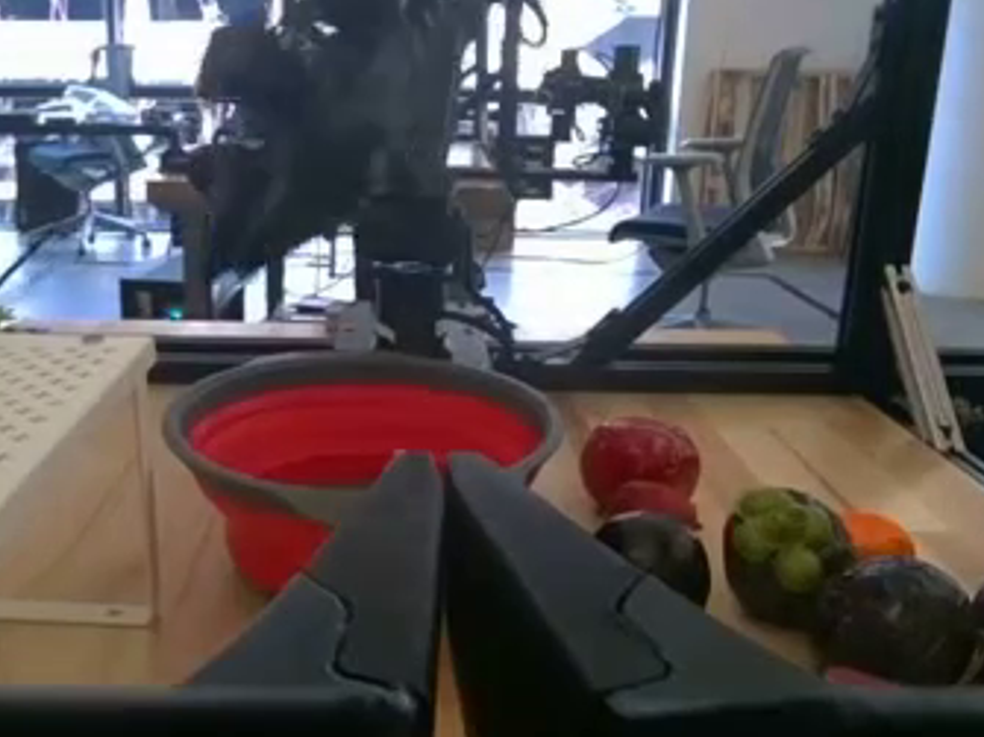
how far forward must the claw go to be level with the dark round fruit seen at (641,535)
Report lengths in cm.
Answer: 28.3 centimeters
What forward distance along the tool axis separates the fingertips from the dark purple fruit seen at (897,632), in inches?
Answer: 8.4 inches
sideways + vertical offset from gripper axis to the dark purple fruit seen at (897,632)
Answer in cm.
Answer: right by 19.9 centimeters / down by 18.4 centimeters
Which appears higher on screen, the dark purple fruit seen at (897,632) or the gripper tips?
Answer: the gripper tips
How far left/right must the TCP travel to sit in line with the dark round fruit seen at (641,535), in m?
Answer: right by 0.116 meters
